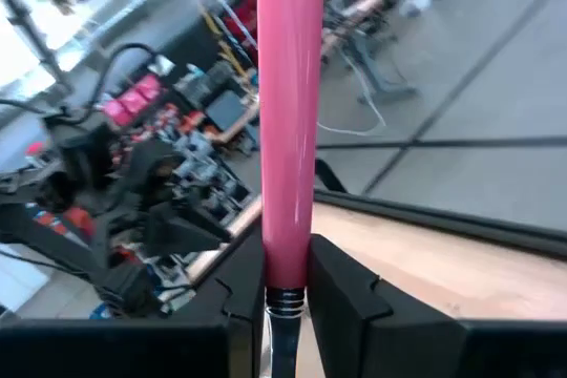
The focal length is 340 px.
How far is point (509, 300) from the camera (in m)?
0.301
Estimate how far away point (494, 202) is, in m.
1.449
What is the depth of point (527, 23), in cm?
237.2
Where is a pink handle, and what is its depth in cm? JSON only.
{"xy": [288, 17], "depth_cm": 7.3}
